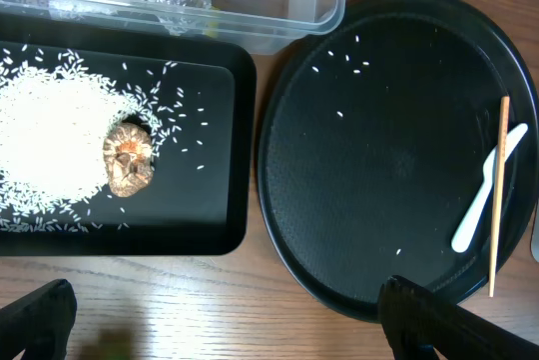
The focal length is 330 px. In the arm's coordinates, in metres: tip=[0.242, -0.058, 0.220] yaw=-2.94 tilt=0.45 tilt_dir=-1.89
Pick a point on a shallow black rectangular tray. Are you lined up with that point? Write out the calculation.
Shallow black rectangular tray: pixel (187, 214)
Spot straight below the gripper: (172, 198)
Gap right in the picture ≈ 0.014 m
Gap up in the picture ≈ -0.016 m
Picture right, in the arm's axes = (cos(yaw), sin(yaw)) = (cos(-2.94), sin(-2.94)) = (-0.980, -0.200)
Picture up, in the arm's axes = (-sin(yaw), cos(yaw)) = (0.200, -0.980)
Move = gap right · picture right + gap up · picture up = 0.014 · (-0.980, -0.200) + (-0.016) · (0.200, -0.980) = (-0.017, 0.013) m
Goal = tip + move = (0.242, -0.058) + (-0.017, 0.013) = (0.225, -0.045) m
Distance to move = √((-0.017)² + 0.013²) = 0.021 m
Lined up (within 0.02 m)? 0.021 ≥ 0.02, so no
